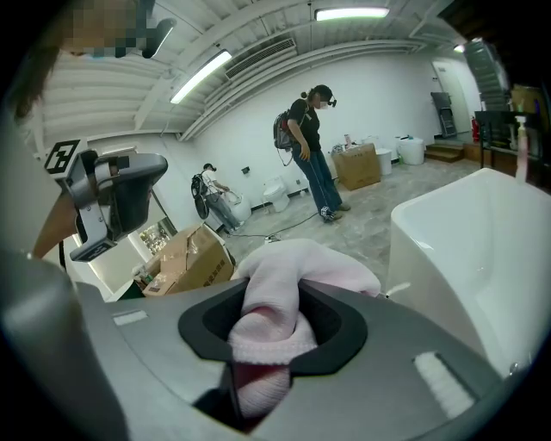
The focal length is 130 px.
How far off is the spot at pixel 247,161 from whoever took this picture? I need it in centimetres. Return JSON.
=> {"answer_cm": 285.8}
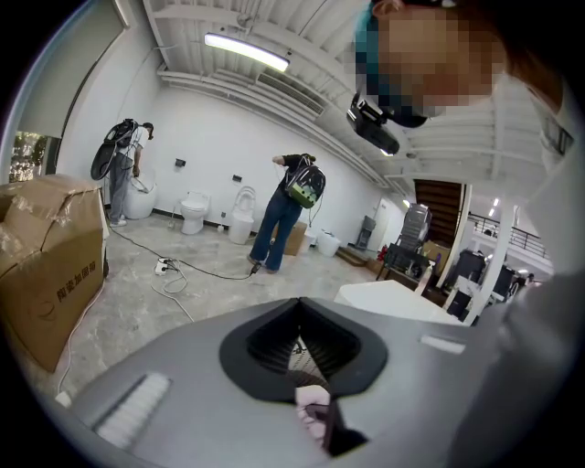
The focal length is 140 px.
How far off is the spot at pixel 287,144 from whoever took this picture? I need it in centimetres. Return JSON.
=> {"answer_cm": 260.0}
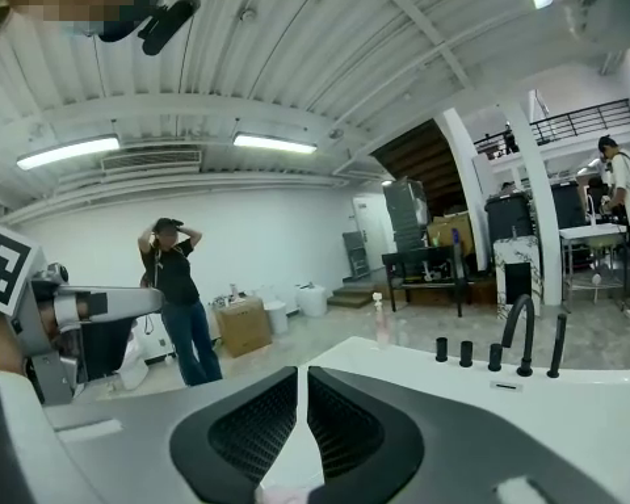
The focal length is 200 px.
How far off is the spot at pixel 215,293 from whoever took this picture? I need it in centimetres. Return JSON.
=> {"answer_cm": 279.1}
